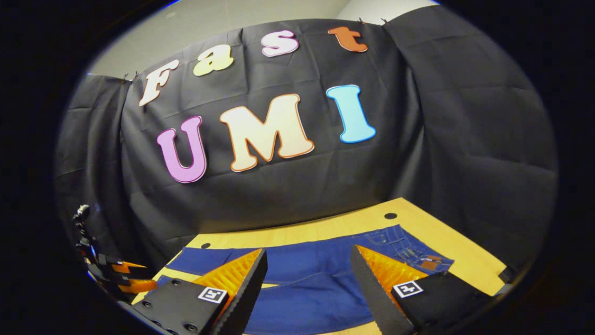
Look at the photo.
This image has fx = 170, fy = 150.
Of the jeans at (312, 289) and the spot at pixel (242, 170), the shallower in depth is the jeans at (312, 289).
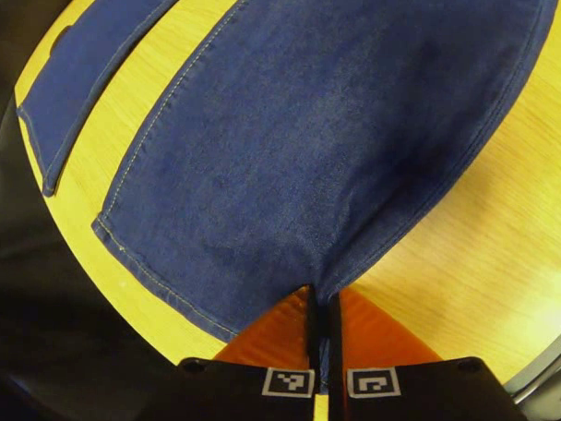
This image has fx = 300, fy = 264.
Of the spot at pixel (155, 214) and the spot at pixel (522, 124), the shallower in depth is the spot at pixel (522, 124).
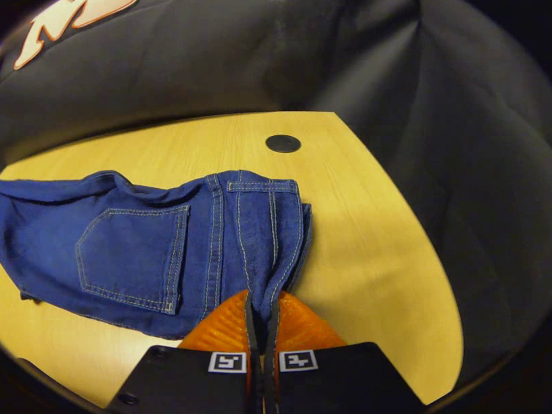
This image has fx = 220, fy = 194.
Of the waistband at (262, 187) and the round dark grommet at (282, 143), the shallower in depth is the waistband.
